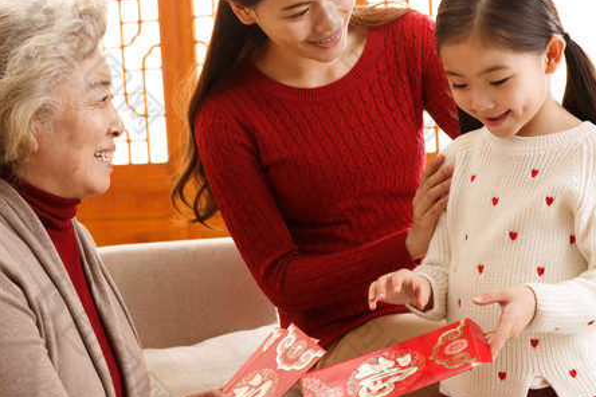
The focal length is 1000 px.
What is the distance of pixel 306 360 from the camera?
141cm

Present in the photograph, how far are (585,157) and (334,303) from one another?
2.33 feet

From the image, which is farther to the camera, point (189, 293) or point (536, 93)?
point (189, 293)

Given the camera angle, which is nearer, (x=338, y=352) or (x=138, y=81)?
(x=338, y=352)

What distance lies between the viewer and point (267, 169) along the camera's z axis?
198 centimetres

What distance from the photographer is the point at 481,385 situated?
1415mm

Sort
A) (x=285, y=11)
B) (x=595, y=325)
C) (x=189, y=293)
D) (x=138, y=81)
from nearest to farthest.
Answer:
(x=595, y=325) → (x=285, y=11) → (x=189, y=293) → (x=138, y=81)

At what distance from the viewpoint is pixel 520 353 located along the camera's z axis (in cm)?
138

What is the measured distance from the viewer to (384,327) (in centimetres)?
190

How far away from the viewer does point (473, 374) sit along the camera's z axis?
1435 mm

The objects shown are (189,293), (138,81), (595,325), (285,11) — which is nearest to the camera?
(595,325)

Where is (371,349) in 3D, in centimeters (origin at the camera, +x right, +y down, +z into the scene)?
(14, 28, 189)

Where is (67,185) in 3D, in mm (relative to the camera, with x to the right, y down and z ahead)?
(-339, -19, 1449)

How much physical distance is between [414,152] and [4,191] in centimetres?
88

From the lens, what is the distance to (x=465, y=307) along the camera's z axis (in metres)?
1.44

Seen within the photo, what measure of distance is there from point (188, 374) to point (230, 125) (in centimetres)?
53

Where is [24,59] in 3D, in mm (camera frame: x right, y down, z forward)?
(-376, -192, 1353)

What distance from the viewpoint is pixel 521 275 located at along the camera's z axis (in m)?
1.37

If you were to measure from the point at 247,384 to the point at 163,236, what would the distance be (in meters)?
3.11

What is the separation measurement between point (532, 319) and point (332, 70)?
0.86 meters

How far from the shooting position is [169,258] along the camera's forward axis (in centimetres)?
227

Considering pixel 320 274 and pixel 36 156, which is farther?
pixel 320 274

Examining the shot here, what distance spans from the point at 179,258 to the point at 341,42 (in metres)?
0.70
